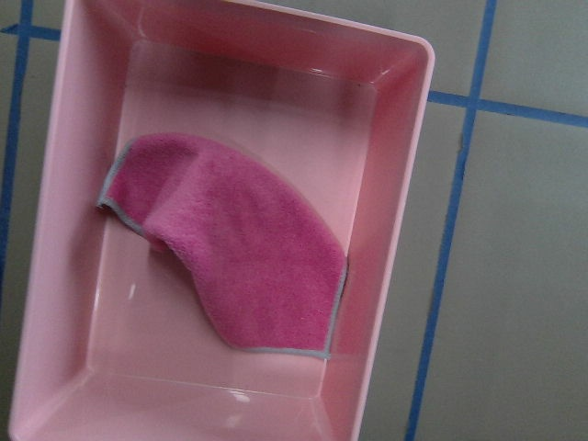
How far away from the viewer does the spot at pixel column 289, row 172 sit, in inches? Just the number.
15.1
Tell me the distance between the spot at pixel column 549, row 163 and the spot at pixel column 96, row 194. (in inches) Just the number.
16.2
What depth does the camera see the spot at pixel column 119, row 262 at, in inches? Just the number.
14.9
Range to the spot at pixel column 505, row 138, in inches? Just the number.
15.7
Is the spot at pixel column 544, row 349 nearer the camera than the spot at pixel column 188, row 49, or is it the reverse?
spot at pixel column 188, row 49
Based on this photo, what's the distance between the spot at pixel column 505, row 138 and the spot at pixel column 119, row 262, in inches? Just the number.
14.7
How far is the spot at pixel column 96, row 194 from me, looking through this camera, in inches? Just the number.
13.6
